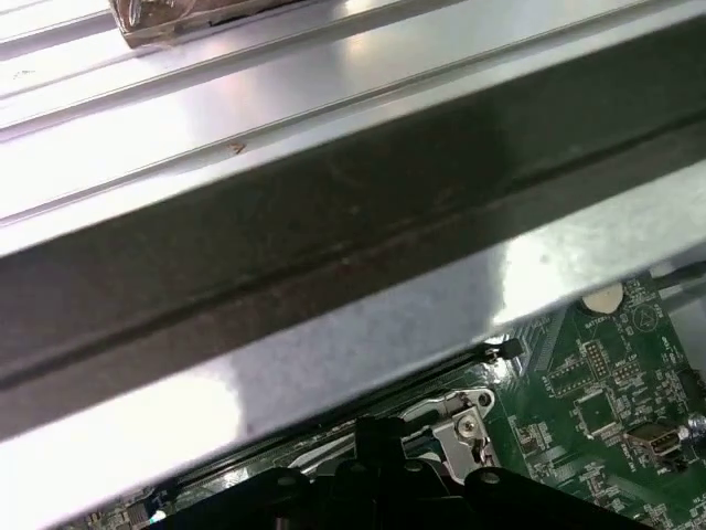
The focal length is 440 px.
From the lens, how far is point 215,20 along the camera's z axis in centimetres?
20.9

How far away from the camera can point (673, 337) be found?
19.7cm

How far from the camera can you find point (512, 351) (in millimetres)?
170

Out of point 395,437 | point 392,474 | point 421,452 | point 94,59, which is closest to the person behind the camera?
point 392,474

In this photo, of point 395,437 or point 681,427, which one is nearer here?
point 395,437

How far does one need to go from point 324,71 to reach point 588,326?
0.567ft

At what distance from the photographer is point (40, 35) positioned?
0.203m

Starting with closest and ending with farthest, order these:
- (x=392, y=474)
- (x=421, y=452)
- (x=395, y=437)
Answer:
1. (x=392, y=474)
2. (x=395, y=437)
3. (x=421, y=452)

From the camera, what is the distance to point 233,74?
0.212 meters

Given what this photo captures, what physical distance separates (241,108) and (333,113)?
0.045 meters

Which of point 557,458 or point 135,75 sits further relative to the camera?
point 135,75

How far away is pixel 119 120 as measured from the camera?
0.671ft

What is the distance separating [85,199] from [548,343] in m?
0.219

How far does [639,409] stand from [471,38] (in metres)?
0.196

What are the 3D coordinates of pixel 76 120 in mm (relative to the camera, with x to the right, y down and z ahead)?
(-128, -70, 203)

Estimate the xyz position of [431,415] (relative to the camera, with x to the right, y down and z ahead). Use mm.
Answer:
(33, 60, 179)

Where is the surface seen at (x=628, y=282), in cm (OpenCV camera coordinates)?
(12.6, 0.6, 19.6)

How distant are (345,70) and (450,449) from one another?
18.2 cm

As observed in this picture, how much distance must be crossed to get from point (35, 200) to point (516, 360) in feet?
0.737

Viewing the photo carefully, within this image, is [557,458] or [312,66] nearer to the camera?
[557,458]

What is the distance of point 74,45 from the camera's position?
20.5 centimetres

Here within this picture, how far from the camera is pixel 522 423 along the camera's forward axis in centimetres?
18.6

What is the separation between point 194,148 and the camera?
20.6cm
